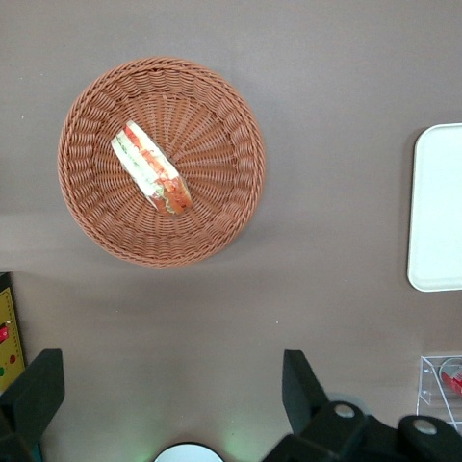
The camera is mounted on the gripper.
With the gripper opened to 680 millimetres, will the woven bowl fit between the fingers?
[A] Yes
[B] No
[A] Yes
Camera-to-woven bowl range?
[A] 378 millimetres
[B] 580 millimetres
[B] 580 millimetres
